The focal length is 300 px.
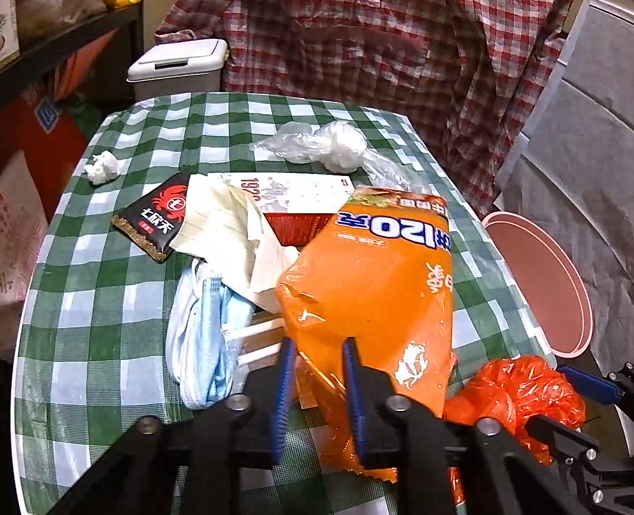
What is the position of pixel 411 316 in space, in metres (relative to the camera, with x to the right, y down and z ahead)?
(0.052, 0.032, 0.156)

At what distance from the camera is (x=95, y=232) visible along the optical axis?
20.9 cm

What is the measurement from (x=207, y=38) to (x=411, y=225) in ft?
2.310

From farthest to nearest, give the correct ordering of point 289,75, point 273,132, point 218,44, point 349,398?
point 289,75 > point 218,44 > point 273,132 > point 349,398

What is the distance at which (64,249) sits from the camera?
0.624 feet

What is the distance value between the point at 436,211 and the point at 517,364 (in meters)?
0.124

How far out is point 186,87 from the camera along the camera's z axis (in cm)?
46.4

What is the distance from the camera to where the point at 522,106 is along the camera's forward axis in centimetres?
44.6

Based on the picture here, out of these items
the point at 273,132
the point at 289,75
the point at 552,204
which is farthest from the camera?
the point at 289,75

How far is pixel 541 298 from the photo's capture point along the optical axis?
1.385 feet

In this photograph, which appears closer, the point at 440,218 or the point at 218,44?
the point at 440,218

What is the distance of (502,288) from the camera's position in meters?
0.252

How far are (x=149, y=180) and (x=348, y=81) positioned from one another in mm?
575

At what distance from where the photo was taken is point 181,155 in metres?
0.287

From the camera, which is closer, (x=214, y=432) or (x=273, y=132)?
(x=214, y=432)

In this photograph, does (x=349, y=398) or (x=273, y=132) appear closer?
(x=349, y=398)

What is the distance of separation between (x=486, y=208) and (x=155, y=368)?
0.678 meters

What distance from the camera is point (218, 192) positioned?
0.562ft

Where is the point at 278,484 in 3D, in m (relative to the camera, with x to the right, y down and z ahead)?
(-0.022, 0.126, 0.130)

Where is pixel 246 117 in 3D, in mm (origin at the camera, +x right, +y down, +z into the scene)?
(-92, -183, 354)

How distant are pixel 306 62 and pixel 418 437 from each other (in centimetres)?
77.9

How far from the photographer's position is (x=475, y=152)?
576 millimetres

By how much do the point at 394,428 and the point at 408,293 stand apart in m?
0.101
